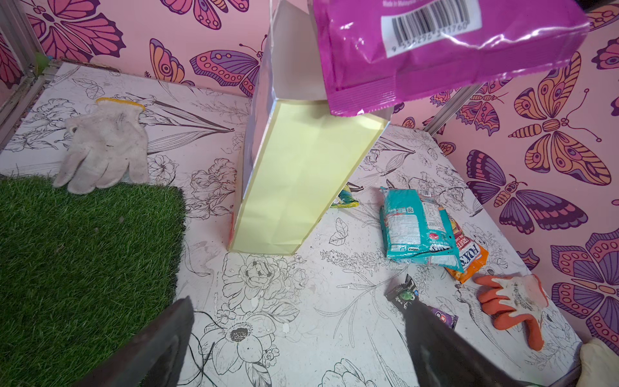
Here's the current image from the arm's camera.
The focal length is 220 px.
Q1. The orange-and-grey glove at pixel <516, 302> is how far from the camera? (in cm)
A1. 47.7 cm

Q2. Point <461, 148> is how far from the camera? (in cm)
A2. 82.0 cm

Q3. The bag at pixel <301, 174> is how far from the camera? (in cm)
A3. 21.5 cm

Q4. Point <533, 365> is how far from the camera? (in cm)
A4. 42.6 cm

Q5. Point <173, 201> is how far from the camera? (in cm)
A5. 35.7 cm

